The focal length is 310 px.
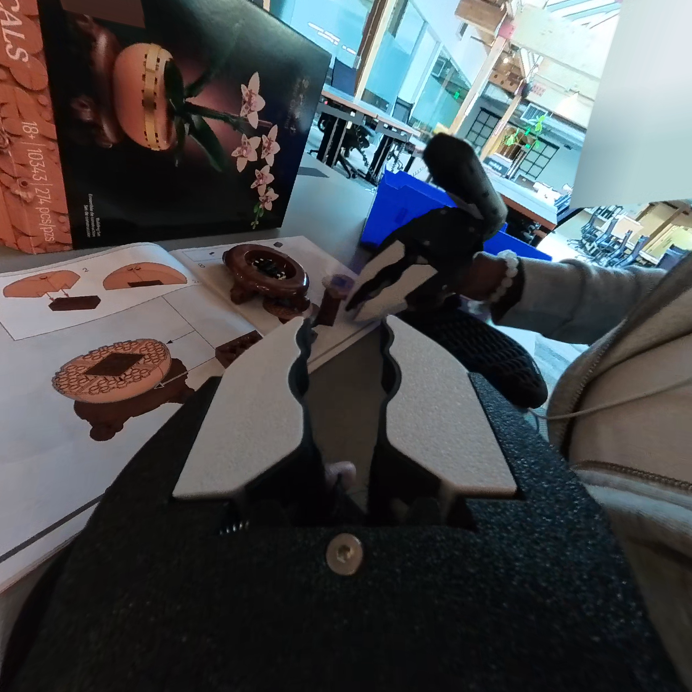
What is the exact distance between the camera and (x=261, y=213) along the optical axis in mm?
369

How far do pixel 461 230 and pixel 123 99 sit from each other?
0.280m

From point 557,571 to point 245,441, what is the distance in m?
0.065

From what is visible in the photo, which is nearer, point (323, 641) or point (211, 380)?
point (323, 641)

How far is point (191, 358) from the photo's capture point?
205mm

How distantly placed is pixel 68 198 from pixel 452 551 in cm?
29.8

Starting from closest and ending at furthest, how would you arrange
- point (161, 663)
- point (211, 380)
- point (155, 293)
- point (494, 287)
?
point (161, 663)
point (211, 380)
point (155, 293)
point (494, 287)

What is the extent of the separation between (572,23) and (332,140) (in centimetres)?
429.3

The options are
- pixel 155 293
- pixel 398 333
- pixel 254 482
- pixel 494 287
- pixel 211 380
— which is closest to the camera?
pixel 254 482

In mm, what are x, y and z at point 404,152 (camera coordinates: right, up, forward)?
(828, 2753, 4300)

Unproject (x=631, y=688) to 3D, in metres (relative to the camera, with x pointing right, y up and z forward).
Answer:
(0.035, -0.041, 0.038)

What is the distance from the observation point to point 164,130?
230 mm

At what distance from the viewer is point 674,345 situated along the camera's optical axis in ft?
0.725

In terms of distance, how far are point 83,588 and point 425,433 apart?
0.227 ft

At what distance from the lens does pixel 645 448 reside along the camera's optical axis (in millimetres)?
188

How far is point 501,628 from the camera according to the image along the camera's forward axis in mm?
43

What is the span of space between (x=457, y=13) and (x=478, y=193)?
23.730 ft

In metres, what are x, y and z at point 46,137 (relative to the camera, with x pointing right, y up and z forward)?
(-0.182, 0.127, 0.184)

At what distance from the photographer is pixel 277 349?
106 mm

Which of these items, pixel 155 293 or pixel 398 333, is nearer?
pixel 398 333

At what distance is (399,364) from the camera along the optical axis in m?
0.098

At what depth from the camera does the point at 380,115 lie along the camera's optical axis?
9.374ft
